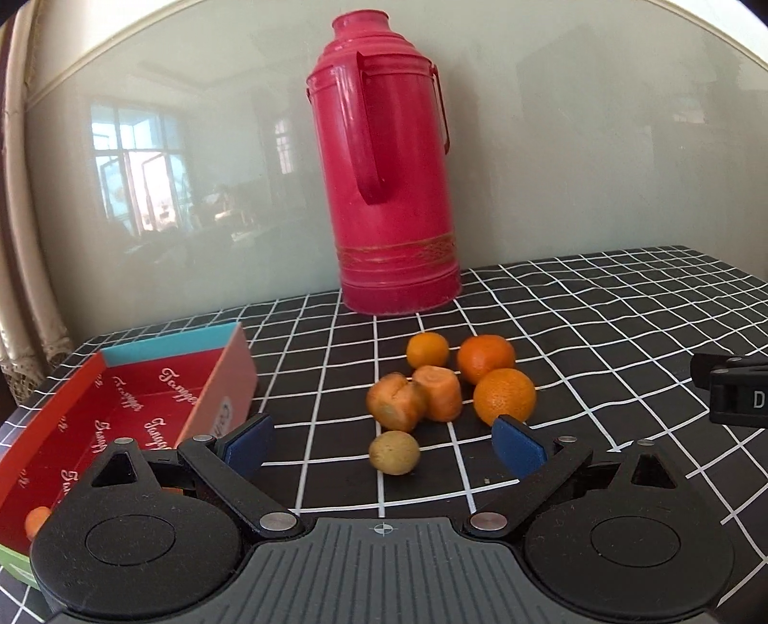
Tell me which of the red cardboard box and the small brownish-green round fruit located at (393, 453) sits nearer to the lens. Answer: the small brownish-green round fruit
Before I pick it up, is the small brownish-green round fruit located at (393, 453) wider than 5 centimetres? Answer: no
